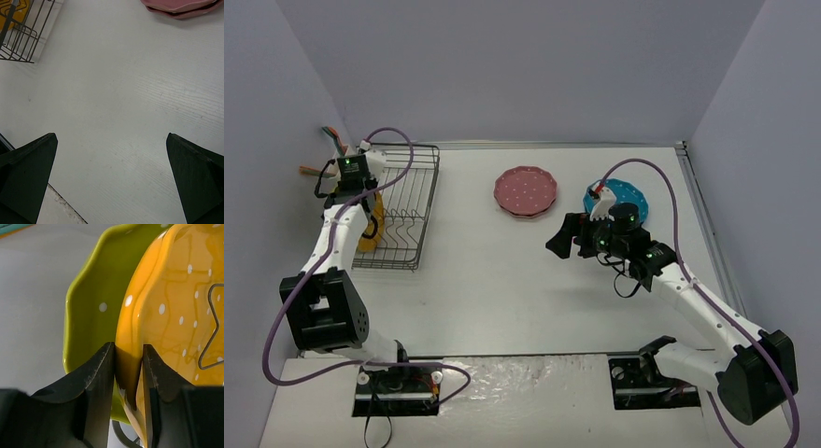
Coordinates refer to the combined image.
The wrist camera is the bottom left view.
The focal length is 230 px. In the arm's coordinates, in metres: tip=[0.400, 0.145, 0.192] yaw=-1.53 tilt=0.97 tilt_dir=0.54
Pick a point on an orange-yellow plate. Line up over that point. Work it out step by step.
Orange-yellow plate: at (181, 312)
Going straight down, the gripper lands at: (163, 339)
Offset right in the image ≈ 0.006 m
Offset up in the image ≈ 0.021 m
Image right, in the arm's axes = (cos(yaw), sin(yaw)) = (cos(-1.53), sin(-1.53)) = (0.041, -0.999)
Image up, in the arm's axes = (-sin(yaw), cos(yaw)) = (0.999, 0.041)
Move = offset right × image right + offset up × image up = 0.006 × (0.041, -0.999) + 0.021 × (0.999, 0.041) = (0.021, -0.005) m
Goal = tip + move = (0.400, 0.145) + (0.021, -0.005) = (0.421, 0.140) m
Distance to move = √(0.021² + (-0.005)²) = 0.022 m
Already lined up (within 0.02 m)? 0.022 ≥ 0.02, so no
